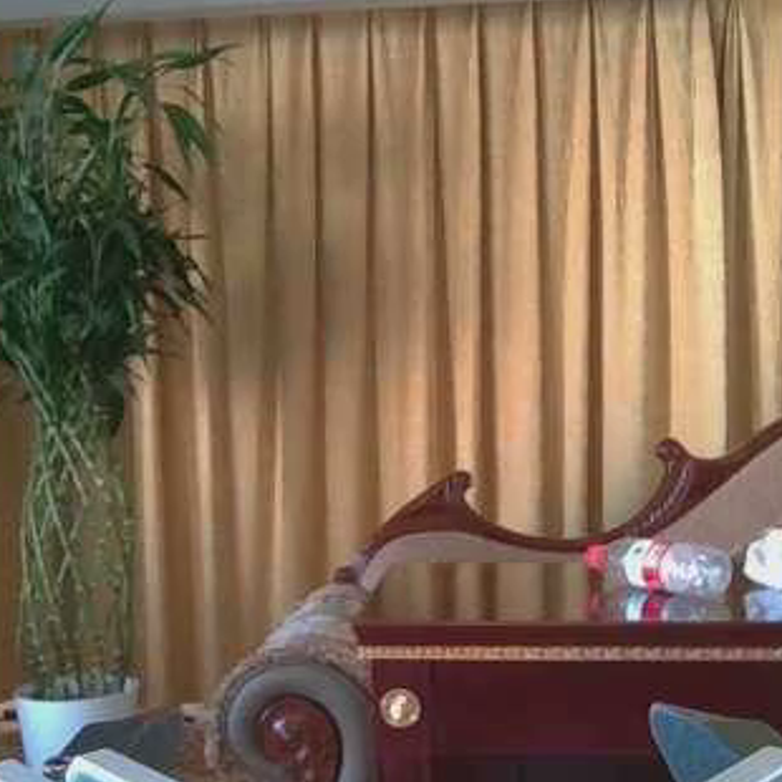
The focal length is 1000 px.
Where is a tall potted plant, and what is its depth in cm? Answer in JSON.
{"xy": [66, 356], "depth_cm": 257.8}
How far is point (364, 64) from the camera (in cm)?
318.0
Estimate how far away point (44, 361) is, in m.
2.58
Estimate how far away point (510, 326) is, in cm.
318.9
